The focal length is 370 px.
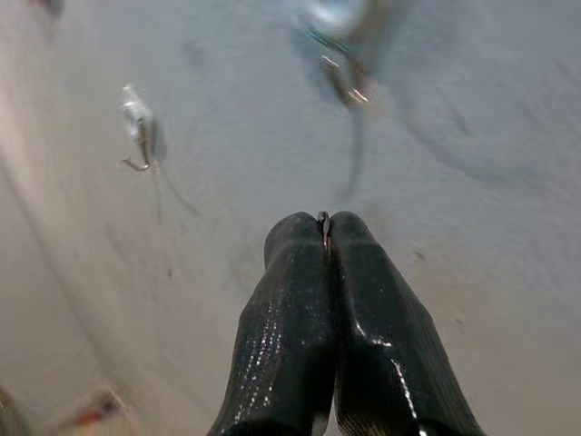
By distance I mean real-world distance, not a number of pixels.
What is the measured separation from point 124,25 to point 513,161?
272mm

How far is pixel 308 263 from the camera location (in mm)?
71

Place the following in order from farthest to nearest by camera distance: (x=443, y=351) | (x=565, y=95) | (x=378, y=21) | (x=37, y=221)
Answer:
1. (x=37, y=221)
2. (x=378, y=21)
3. (x=565, y=95)
4. (x=443, y=351)

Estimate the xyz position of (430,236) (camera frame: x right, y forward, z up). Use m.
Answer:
(0.057, 0.145, -0.009)

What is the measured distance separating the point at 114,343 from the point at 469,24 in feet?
2.831

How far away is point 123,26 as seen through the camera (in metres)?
0.268

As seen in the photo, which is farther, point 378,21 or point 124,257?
point 124,257

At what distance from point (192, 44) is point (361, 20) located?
120mm

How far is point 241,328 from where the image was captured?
6.4 cm

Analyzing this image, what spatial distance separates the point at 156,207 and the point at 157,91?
114mm

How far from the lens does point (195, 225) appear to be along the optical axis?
0.292 meters

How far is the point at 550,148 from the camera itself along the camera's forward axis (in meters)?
0.105

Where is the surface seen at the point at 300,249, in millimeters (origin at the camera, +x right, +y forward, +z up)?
(2, 74, -7)

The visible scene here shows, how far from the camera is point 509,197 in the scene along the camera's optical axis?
4.66 inches

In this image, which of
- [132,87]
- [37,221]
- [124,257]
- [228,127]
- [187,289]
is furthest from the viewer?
[37,221]

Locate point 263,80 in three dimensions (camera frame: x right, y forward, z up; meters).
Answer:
(-0.012, 0.180, 0.066)

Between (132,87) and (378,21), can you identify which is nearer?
(378,21)

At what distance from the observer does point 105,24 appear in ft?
0.953

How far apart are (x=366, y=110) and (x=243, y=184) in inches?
3.98

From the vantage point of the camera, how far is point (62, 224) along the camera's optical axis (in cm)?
81.5

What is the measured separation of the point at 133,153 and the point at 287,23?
0.738 feet

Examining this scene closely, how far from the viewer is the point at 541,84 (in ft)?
0.332

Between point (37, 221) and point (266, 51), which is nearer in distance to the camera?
point (266, 51)
